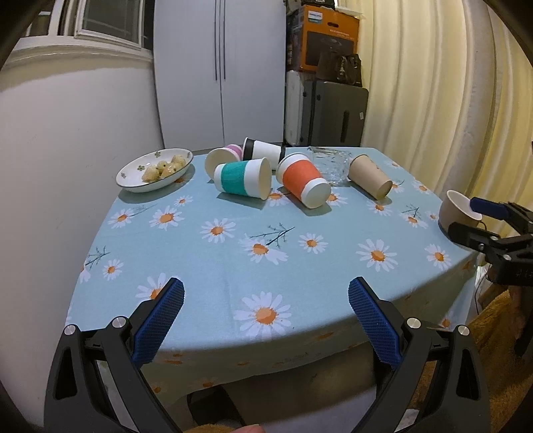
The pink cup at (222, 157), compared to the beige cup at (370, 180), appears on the left side in the image.
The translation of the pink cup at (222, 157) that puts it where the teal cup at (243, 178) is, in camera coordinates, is 5.1 cm to the right, 5.7 cm down and 5.1 cm back.
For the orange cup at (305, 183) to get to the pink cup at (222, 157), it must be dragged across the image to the left.
